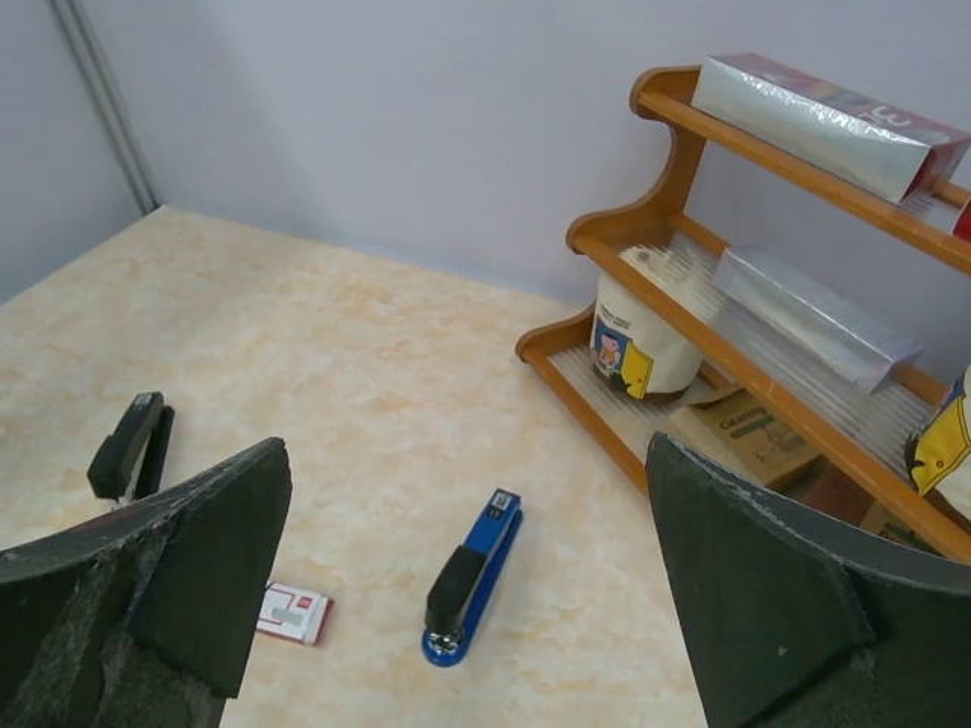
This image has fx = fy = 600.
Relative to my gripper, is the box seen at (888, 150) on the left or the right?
right
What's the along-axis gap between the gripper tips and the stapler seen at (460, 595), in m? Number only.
0.070
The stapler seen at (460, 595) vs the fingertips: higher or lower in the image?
Lower.
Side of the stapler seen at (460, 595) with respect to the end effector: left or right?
left
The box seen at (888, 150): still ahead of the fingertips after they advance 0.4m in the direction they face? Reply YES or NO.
NO.
